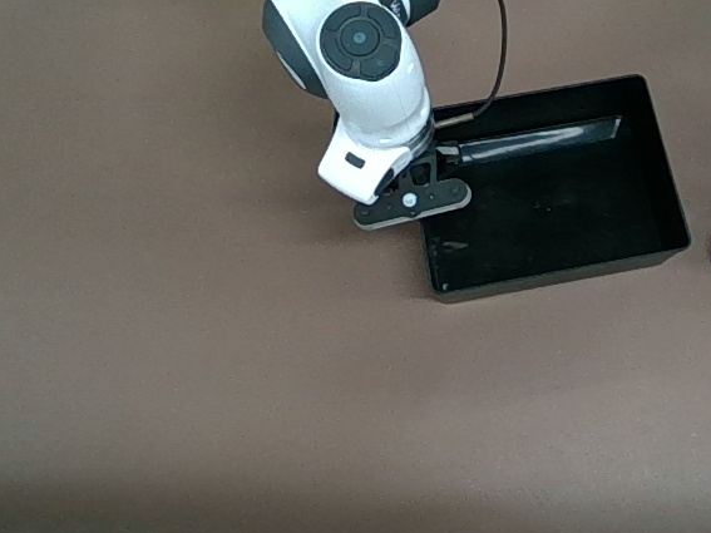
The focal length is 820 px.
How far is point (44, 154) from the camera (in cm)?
114.1
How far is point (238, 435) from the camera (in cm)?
101.6
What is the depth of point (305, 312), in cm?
106.5
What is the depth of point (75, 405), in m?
1.03
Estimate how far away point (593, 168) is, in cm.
112.9
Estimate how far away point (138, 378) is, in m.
1.04
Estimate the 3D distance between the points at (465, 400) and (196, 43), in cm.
64.3
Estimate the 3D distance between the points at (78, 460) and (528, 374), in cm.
56.6
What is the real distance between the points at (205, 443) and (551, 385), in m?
0.44
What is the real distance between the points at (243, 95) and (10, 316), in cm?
42.2
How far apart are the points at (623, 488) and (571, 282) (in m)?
0.26
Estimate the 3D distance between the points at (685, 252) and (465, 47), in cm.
42.8
